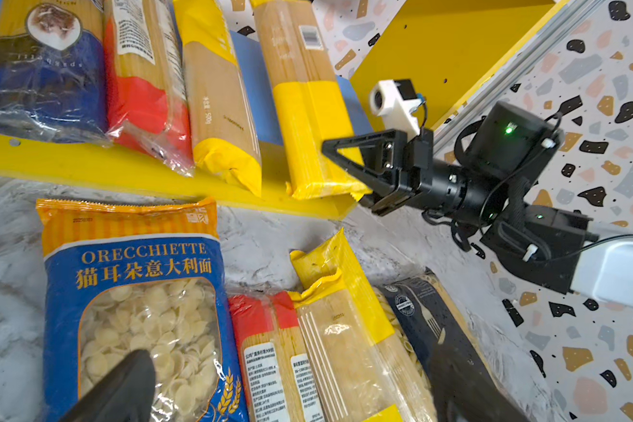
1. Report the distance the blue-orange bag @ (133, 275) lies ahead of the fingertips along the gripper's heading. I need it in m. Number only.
0.176
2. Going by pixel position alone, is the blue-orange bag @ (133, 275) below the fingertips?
no
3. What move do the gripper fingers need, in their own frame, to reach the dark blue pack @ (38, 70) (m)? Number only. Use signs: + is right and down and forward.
[-0.183, -0.052, +0.187]
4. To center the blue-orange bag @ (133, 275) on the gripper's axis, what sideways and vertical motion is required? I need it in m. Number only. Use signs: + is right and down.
[-0.147, +0.119]
